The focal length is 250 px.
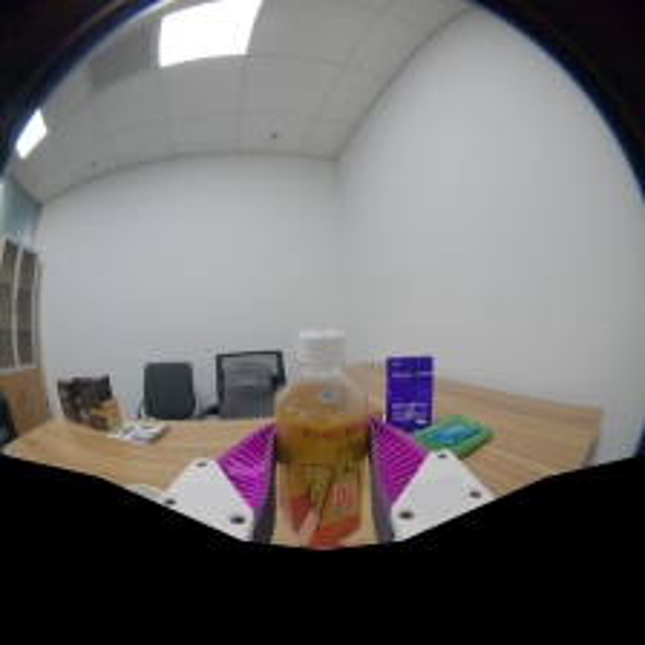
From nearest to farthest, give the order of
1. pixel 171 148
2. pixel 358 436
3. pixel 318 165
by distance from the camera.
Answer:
pixel 358 436
pixel 171 148
pixel 318 165

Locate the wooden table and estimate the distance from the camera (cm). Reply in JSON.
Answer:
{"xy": [519, 427], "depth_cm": 42.4}

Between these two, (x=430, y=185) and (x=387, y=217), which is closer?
(x=430, y=185)

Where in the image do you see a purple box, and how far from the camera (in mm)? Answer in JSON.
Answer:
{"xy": [410, 393], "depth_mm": 575}

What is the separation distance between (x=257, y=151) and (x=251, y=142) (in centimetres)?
14.1

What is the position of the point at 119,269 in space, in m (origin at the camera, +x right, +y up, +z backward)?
(-1.579, 0.400, -1.415)

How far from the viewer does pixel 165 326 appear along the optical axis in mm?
1550

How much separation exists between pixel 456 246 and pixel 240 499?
3.591 ft

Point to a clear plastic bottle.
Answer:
(321, 439)

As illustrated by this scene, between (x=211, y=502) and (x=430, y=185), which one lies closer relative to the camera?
(x=211, y=502)

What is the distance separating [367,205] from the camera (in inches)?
64.02

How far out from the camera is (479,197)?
2.425 ft

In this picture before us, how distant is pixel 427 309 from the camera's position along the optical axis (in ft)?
3.724

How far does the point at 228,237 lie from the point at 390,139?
1334mm

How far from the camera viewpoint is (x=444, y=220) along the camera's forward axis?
0.951m

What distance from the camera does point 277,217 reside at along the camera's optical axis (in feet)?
6.102

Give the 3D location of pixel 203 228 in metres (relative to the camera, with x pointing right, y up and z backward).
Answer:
(-0.920, 0.700, -1.662)

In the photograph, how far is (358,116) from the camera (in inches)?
57.15

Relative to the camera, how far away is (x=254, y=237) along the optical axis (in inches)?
70.62

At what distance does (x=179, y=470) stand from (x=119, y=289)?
1.715 m
